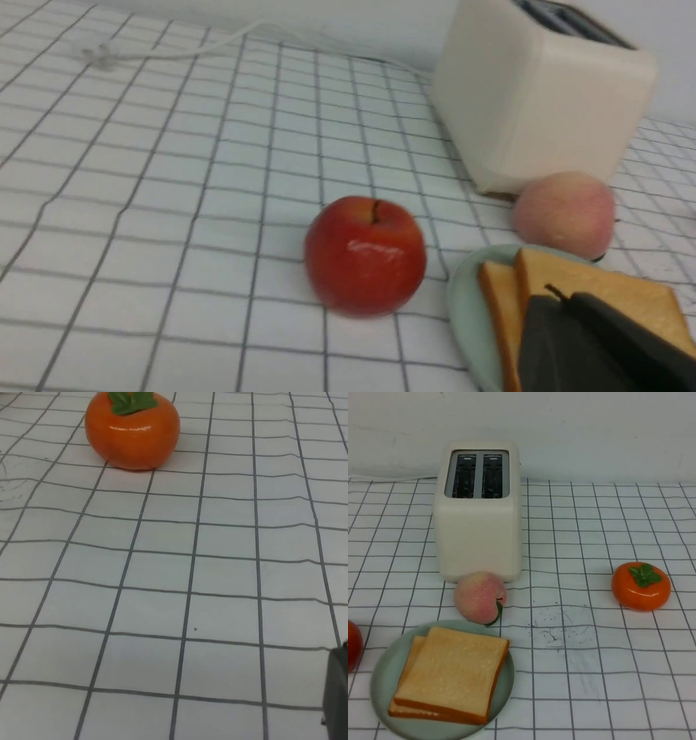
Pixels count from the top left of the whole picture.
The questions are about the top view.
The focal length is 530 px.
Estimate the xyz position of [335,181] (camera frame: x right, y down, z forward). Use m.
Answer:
(-0.011, -0.013, 0.467)

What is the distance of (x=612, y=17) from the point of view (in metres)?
0.750

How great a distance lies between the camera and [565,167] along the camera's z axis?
0.467 m

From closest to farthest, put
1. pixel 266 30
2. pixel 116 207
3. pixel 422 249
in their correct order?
pixel 422 249
pixel 116 207
pixel 266 30

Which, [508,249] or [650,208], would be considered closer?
[508,249]

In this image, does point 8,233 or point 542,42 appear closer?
point 8,233

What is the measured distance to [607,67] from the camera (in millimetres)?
424

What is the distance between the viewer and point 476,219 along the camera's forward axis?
0.473 meters

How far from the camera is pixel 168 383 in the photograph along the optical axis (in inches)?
10.72

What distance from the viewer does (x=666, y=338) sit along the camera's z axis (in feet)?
1.131

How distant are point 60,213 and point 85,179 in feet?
0.133

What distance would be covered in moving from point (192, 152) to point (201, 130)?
4.0cm

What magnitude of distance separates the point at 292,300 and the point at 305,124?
9.74 inches

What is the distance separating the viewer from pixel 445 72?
2.000 feet

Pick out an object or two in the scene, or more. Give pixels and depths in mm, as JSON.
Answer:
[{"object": "plate", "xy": [464, 309], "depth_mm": 366}, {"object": "toasted bread", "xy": [609, 285], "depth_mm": 379}]

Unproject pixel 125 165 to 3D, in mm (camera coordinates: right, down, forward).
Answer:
(-172, -24, 414)

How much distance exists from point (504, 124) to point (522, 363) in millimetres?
367

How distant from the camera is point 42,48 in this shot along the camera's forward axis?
0.540m
